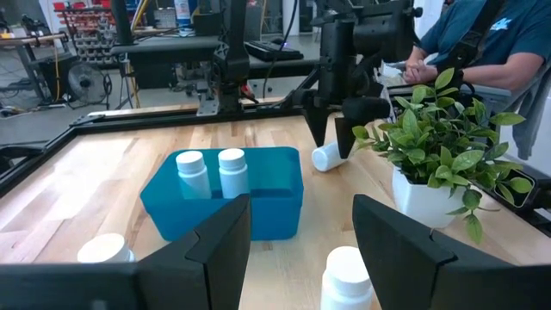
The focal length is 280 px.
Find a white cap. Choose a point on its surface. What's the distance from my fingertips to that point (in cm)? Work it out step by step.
Where the fingertips would meet: at (303, 206), depth ~ 11.0 cm
White cap: at (190, 162), depth ~ 36.6 cm
Forward = object depth - fingertip depth = 36.6 - 11.0 = 25.6 cm
Right of the fingertips ~ -12.5 cm
Down from the fingertips ~ -1.3 cm
Distance = sqrt(forward**2 + right**2 + down**2) = sqrt(25.6**2 + (-12.5)**2 + (-1.3)**2) = 28.5 cm
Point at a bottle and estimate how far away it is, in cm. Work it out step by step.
Location: (234, 173)
Opposite edges: (219, 174), (247, 172)
Size in the image = sqrt((247 - 219)**2 + (174 - 172)**2) = 28 px
Real size ~ 3.7 cm
Distance from the camera = focal length * real size / size in the image = 280 * 3.7 / 28 = 37.0 cm
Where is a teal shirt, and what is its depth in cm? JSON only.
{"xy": [519, 34], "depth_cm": 99.5}
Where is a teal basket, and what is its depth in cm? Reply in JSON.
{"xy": [176, 212], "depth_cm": 31.0}
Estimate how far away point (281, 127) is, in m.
0.646
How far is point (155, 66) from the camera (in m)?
0.996
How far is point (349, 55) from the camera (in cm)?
41.1
